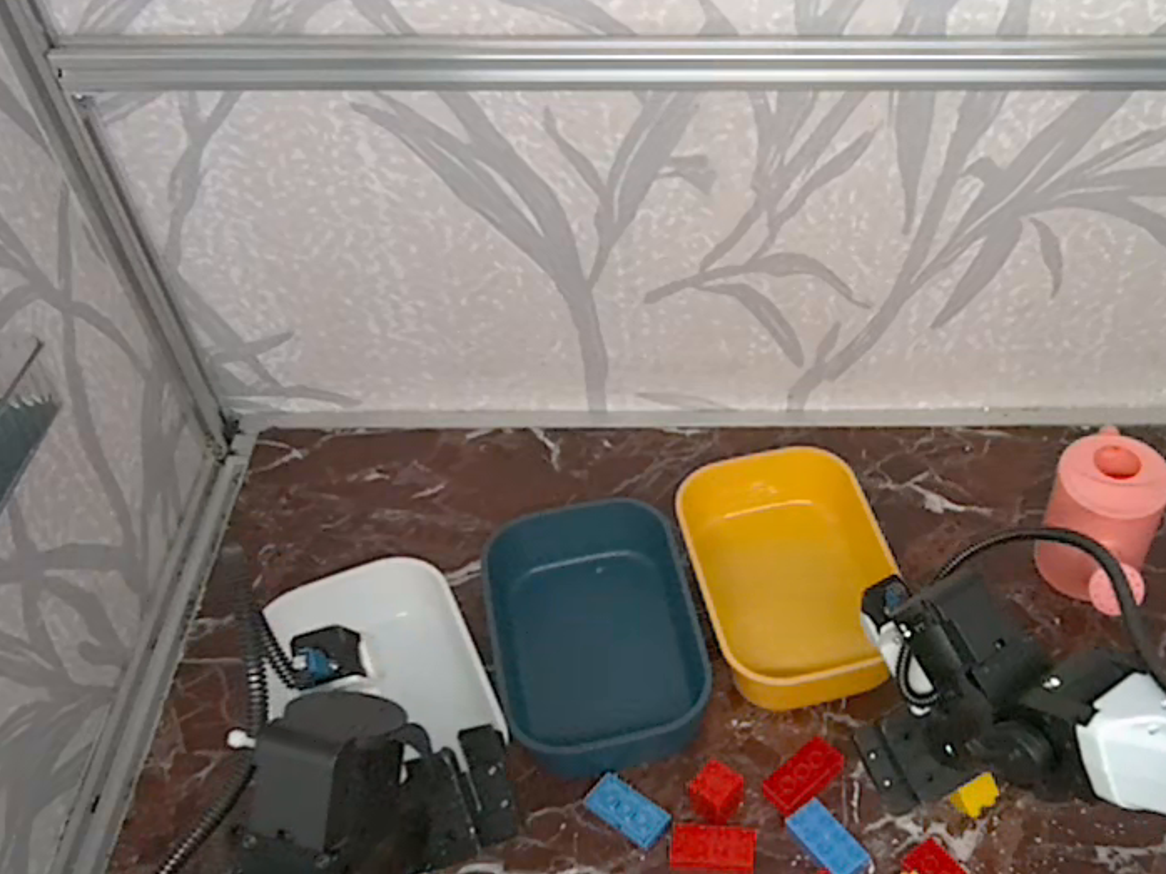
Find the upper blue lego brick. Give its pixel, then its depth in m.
(617, 802), 0.962 m
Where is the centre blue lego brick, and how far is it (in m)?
(844, 856), 0.916 m
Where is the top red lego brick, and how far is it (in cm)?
(800, 774), 96.7 cm
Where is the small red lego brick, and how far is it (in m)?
(717, 786), 0.938 m
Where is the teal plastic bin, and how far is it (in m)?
(592, 609), 1.112 m
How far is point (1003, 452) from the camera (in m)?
1.214
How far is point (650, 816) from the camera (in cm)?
95.4
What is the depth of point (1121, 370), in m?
1.236
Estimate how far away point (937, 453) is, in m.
1.212
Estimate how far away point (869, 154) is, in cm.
105.4
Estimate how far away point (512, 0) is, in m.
0.945
